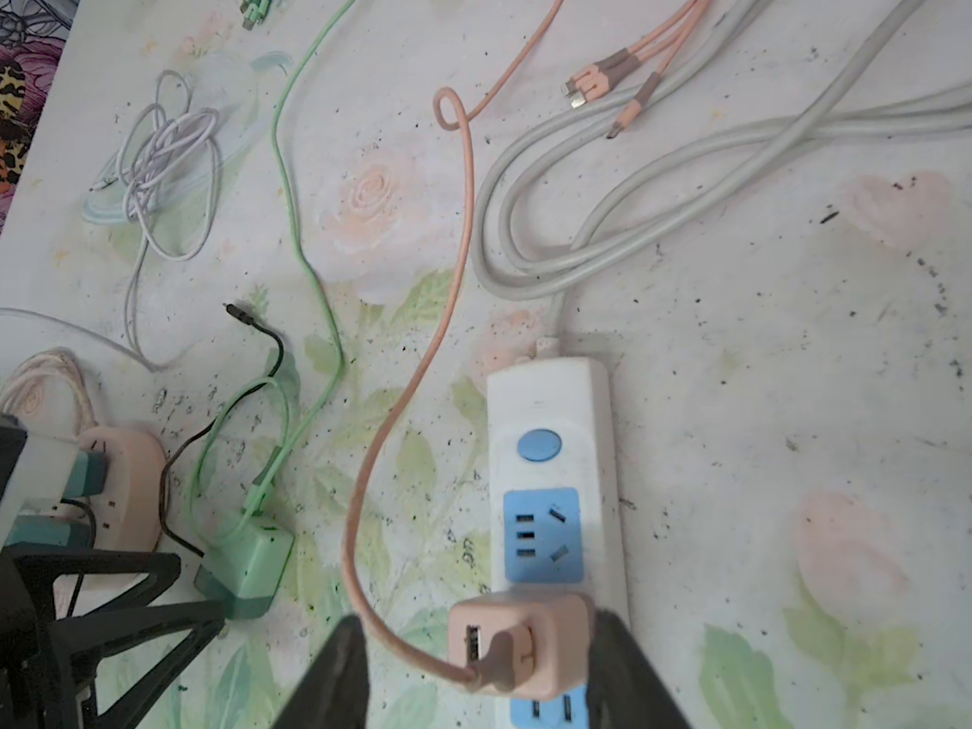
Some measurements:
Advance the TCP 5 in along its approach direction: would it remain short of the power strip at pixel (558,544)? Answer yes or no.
no
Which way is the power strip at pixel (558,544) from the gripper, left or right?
right
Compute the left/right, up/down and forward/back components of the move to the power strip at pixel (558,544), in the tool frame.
right: 1.4 in, then down: 3.7 in, then forward: 4.2 in
